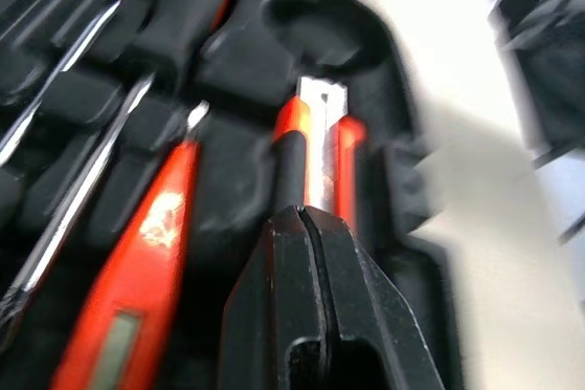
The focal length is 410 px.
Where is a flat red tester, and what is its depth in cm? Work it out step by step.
Pixel: (130, 291)
Edge pixels: (92, 287), (172, 321)
Size in pixels = √((172 − 92)² + (321 − 287)²) = 87 px
True size ≈ 1.8 cm
Depth = focal length × true size / size in pixels = 410 × 1.8 / 87 = 8.5 cm
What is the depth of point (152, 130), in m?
0.11
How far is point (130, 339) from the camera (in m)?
0.08
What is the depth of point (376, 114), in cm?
14.7
